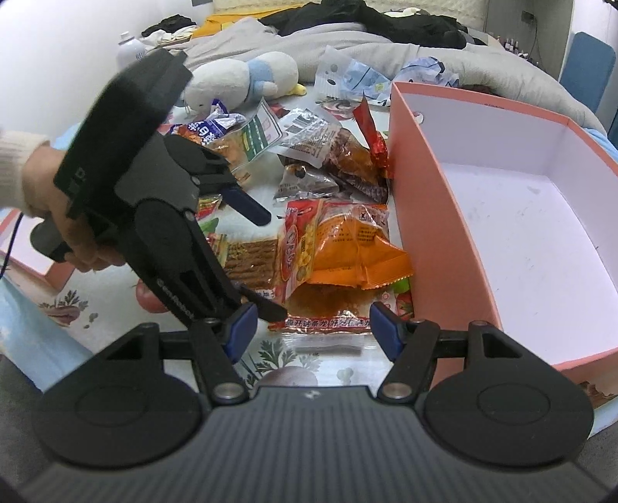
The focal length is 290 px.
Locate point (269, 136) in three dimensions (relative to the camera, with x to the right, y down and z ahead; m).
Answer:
(-0.055, -0.129, 0.340)

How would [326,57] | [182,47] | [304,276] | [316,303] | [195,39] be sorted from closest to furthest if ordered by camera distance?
[304,276]
[316,303]
[326,57]
[182,47]
[195,39]

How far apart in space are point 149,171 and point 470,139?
0.39 meters

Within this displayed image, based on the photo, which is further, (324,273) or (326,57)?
(326,57)

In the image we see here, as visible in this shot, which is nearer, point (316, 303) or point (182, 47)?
point (316, 303)

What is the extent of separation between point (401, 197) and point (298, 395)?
0.26 metres

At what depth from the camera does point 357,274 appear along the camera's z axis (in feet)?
0.75

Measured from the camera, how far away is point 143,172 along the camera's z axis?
15.5 centimetres

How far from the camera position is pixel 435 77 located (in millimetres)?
460

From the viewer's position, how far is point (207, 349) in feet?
0.24

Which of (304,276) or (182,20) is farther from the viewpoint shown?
(182,20)

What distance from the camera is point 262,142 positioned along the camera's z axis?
0.34m

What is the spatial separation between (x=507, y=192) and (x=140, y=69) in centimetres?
42.6

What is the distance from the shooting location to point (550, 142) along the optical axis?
317mm

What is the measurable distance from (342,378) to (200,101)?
0.50m

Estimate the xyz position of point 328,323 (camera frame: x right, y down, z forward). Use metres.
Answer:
(0.012, 0.068, 0.228)

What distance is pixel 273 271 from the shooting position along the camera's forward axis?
0.882 feet

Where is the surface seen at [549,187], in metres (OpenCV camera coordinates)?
(0.380, -0.084, 0.342)

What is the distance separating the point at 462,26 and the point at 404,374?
175.0 cm

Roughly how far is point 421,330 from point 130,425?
8.5 centimetres

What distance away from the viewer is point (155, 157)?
0.563 ft

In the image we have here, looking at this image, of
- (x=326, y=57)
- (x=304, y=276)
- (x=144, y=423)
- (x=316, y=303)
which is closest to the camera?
(x=144, y=423)

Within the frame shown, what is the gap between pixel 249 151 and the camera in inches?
13.64
